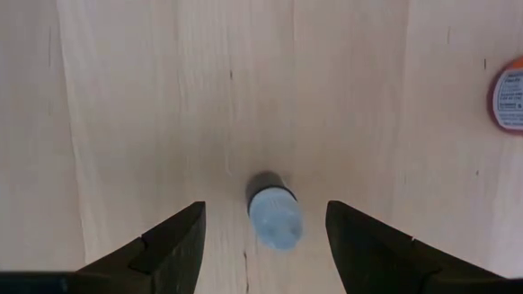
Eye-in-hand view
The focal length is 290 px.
<question>Looking from the camera, where would a wedge on the small red-labelled bottle located at (508, 91) stop it from drifting sideways into the small grey-capped bottle located at (274, 212), left or right?</question>
<answer>left</answer>
<question>Rotate the picture so its left edge becomes the top. Is the small grey-capped bottle located at (274, 212) now above or below the small red-labelled bottle located at (508, 91)?</question>
<answer>above</answer>
<question>Suppose the image is rotated 180 degrees. Which of the small grey-capped bottle located at (274, 212) or the small red-labelled bottle located at (508, 91) would end up nearer the bottom edge?</question>
<answer>the small red-labelled bottle</answer>
